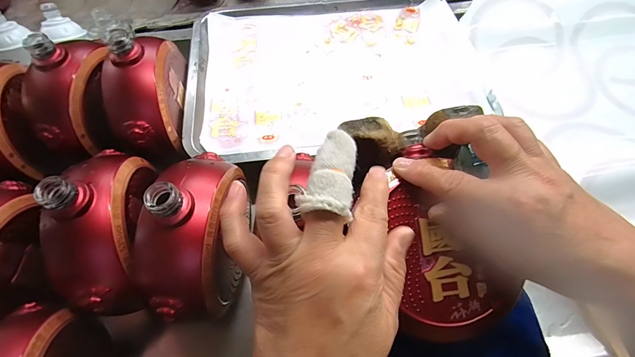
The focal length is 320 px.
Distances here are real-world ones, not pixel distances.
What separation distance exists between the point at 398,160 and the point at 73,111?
0.307 meters

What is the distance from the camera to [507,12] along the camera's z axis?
19.06 inches

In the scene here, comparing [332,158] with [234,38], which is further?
[234,38]

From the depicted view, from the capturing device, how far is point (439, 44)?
0.431 meters

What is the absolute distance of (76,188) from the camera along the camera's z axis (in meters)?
0.227

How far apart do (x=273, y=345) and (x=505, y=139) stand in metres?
0.186

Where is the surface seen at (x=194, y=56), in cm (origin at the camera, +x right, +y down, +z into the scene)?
(-15.5, -15.3, 39.7)

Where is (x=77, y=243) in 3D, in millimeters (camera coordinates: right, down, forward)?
(-181, 49, 238)

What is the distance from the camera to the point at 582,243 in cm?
18.6

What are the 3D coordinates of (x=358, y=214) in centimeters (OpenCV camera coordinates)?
(2.4, 2.2, 19.9)

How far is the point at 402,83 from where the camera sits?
40.2 centimetres

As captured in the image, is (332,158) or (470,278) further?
(470,278)

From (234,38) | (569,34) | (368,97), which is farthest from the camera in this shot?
(569,34)

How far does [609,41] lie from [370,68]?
1.250 ft

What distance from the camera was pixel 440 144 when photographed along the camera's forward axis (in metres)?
0.239

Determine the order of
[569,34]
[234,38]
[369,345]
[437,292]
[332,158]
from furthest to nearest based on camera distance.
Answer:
[569,34] → [234,38] → [437,292] → [332,158] → [369,345]

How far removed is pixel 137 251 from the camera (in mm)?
236

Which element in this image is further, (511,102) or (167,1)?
(167,1)

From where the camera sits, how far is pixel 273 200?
0.173 meters

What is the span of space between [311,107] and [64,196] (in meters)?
0.255

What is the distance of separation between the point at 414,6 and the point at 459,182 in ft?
1.161

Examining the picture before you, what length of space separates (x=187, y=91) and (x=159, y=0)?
0.862 feet

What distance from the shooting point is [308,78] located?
0.406 meters
